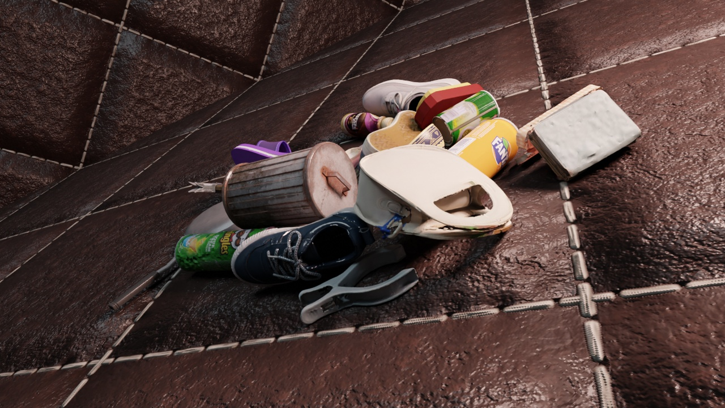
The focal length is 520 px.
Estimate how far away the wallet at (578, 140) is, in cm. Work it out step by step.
Edge pixels: (543, 159), (623, 110)
True size across the line of sight ≈ 13.8 cm
Apparent size = √((623 - 543)² + (159 - 110)²) = 94 px
Depth = focal length · true size / apparent size = 520 · 13.8 / 94 = 76.3 cm
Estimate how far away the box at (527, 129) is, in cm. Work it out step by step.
Edge pixels: (592, 84), (515, 163)
True size across the line of sight ≈ 18.0 cm
Apparent size = √((592 - 515)² + (163 - 84)²) = 110 px
Depth = focal length · true size / apparent size = 520 · 18.0 / 110 = 85.1 cm
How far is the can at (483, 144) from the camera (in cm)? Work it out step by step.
Edge pixels: (469, 163), (514, 123)
True size across the line of sight ≈ 9.7 cm
Apparent size = √((514 - 469)² + (163 - 123)²) = 60 px
Depth = focal length · true size / apparent size = 520 · 9.7 / 60 = 84.1 cm
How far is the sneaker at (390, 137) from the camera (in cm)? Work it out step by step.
Edge pixels: (360, 151), (421, 129)
True size across the line of sight ≈ 13.2 cm
Apparent size = √((421 - 360)² + (151 - 129)²) = 65 px
Depth = focal length · true size / apparent size = 520 · 13.2 / 65 = 105.6 cm
